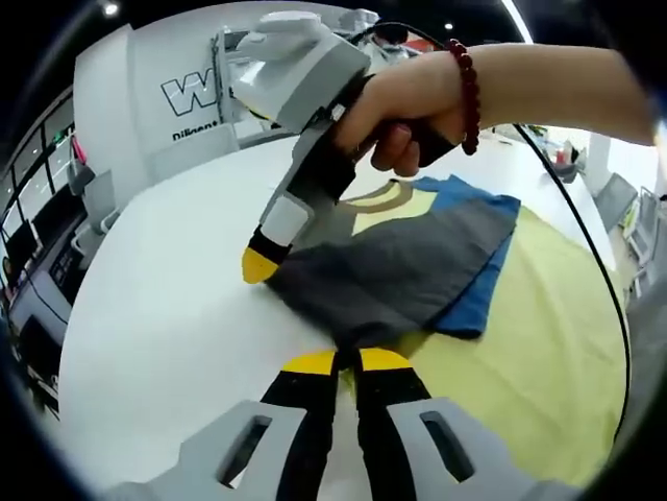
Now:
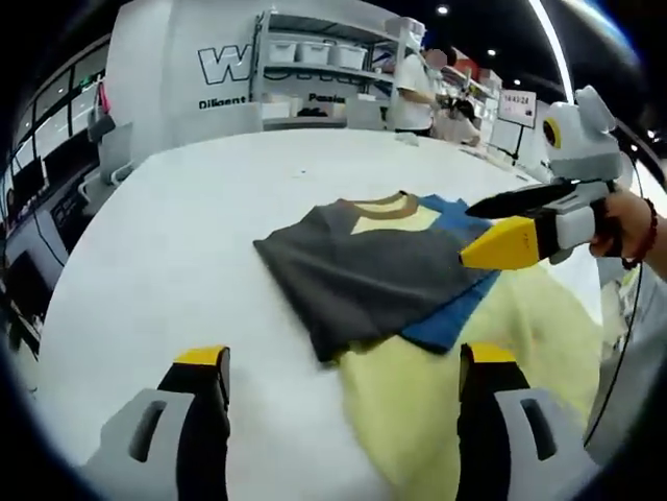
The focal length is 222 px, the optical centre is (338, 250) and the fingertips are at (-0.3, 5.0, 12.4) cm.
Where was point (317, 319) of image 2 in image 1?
[342, 327]
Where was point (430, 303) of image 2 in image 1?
[453, 286]
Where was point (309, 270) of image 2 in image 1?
[320, 281]
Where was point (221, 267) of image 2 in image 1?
[227, 296]
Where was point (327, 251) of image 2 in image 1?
[333, 256]
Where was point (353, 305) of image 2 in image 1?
[374, 307]
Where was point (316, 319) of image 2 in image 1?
[340, 327]
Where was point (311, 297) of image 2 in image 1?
[330, 306]
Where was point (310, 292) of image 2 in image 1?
[327, 301]
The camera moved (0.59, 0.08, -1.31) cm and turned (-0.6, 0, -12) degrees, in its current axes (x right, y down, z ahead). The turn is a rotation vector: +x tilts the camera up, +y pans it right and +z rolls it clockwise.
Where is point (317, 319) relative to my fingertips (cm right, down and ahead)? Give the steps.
Match in image 1: (342, 327)
Lens distortion: small
With the camera's turn undone = (342, 327) rotated by (0.6, 0, 12) degrees = (326, 324)
Shift in x = 326 - 317 = 9 px, too small to triangulate
Depth: about 15.8 cm
Right of the camera: about -1.6 cm
Down from the camera: about 5.1 cm
Offset = (right, down, depth) - fingertips = (-1.6, 5.1, 15.8) - (-0.3, 5.0, 12.4) = (-1.3, 0.1, 3.4) cm
If I closed now, would that point be between the fingertips? no
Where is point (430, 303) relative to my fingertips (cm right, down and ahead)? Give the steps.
Match in image 1: (453, 286)
Lens distortion: too large to triangulate
Depth: about 18.0 cm
Right of the camera: about 8.1 cm
Down from the camera: about 4.6 cm
Offset = (right, down, depth) - fingertips = (8.1, 4.6, 18.0) - (-0.3, 5.0, 12.4) = (8.4, -0.4, 5.6) cm
If I closed now, would that point be between the fingertips? no
